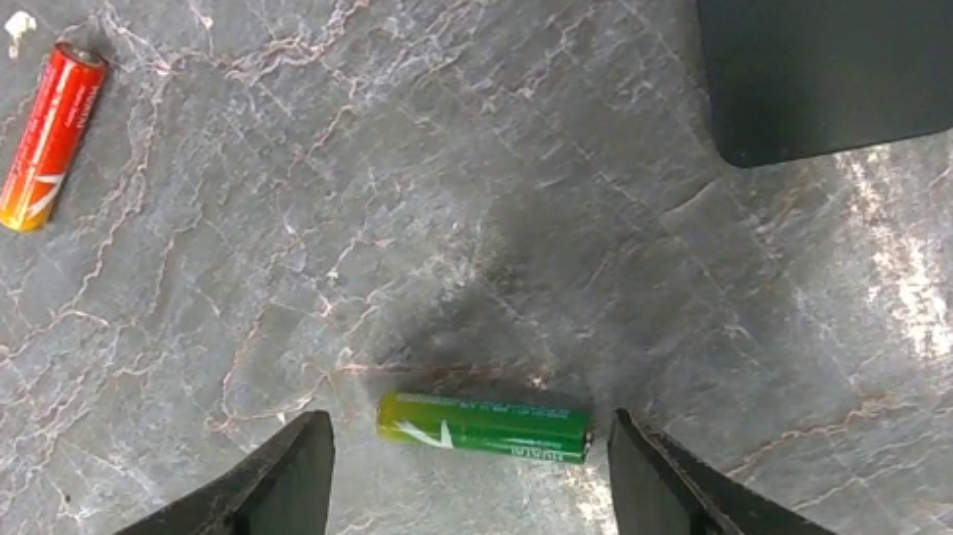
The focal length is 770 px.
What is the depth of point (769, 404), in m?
0.144
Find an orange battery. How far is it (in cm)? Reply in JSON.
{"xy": [73, 79], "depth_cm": 15.4}
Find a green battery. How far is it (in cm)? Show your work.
Pixel: (530, 432)
Opposite edges: (377, 414), (589, 439)
Apparent span = √((589 - 377)² + (439 - 414)²) = 213 px
Actual span ≈ 4.5 cm
Distance = focal length × actual span / apparent span = 770 × 4.5 / 213 = 16.3 cm
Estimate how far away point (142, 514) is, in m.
0.196
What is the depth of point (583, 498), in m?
0.160
